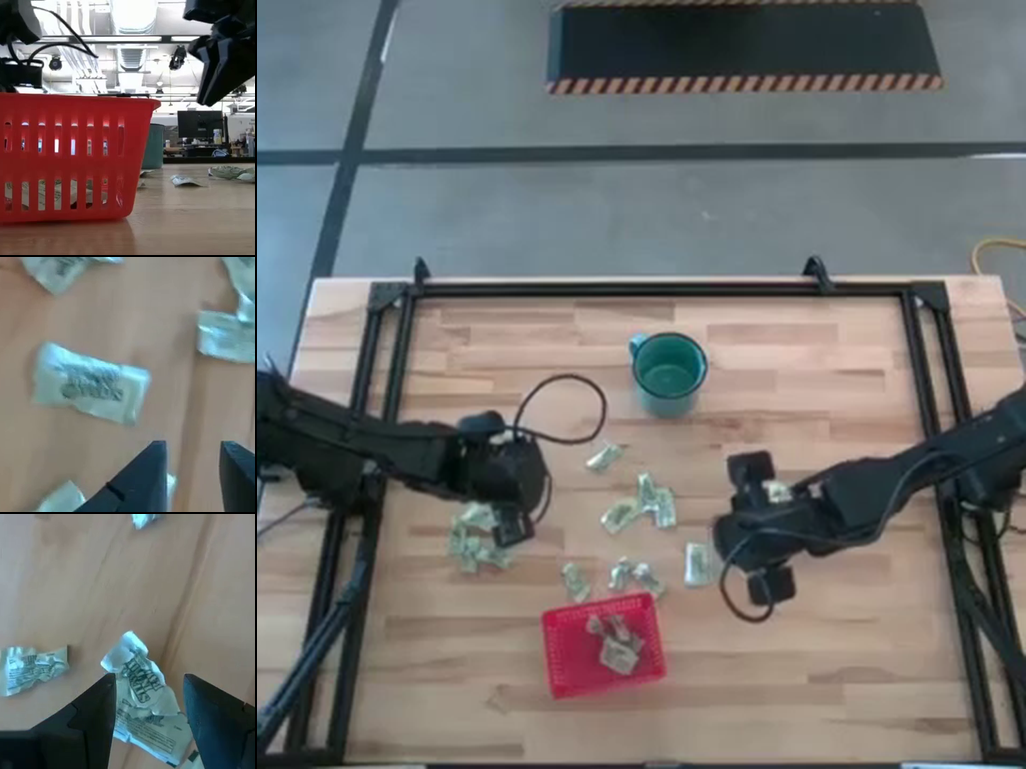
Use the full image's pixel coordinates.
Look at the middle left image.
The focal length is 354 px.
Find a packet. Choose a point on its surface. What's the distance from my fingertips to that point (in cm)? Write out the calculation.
Where the fingertips would meet: at (201, 460), depth ≈ 10.9 cm
Packet: at (90, 384), depth ≈ 19.3 cm
Ahead = object depth - fingertip depth = 19.3 - 10.9 = 8.4 cm
Right of the fingertips ≈ -5.2 cm
Down from the fingertips ≈ -2.7 cm
Distance = √(ahead² + right² + down²) = √(8.4² + (-5.2)² + (-2.7)²) = 10.2 cm
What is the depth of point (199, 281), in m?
0.223
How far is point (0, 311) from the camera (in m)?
0.187
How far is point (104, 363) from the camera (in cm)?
19.7
